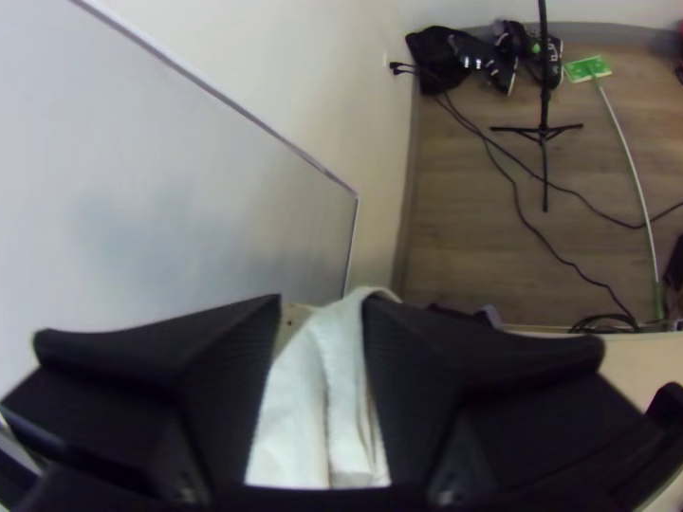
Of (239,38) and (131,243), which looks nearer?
(131,243)

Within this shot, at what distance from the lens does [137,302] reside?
15.03 inches

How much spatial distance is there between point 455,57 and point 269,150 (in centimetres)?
114.8

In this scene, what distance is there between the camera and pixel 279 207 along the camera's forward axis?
2.031 ft

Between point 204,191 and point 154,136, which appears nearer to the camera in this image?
point 154,136

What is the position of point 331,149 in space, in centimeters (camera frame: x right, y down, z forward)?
(-2.3, -26.0, 76.8)

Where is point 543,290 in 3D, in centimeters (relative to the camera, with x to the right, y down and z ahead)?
(73.8, 14.7, 102.9)

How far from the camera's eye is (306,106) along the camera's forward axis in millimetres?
668

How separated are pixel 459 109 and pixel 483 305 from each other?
0.871 meters

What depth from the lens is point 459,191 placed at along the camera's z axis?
125.6cm

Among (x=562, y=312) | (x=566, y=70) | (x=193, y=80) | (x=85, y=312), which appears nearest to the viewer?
(x=85, y=312)

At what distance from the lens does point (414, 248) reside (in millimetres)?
1304

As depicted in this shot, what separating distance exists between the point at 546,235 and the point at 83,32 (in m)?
1.394

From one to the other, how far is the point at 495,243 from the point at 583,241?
14.40 inches

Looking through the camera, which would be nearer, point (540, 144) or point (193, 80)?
point (193, 80)

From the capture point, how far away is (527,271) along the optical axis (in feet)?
3.511

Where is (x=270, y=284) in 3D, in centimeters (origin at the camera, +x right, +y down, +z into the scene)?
(-13.4, 5.7, 61.4)

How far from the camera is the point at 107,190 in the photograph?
33.0 centimetres

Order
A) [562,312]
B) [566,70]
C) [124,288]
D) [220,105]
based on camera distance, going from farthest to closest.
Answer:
[566,70], [562,312], [220,105], [124,288]

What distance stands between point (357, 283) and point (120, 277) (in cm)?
66.5

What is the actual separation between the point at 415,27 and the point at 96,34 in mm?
1486

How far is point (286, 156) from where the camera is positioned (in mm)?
623

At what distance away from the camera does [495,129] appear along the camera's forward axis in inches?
47.99
